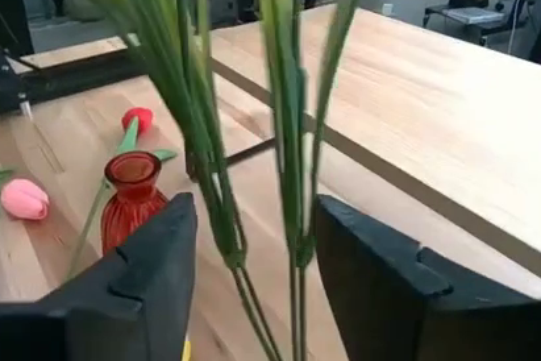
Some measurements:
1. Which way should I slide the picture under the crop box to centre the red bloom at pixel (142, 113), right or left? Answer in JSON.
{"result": "right"}
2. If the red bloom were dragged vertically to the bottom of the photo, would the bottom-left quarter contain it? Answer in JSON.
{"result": "yes"}
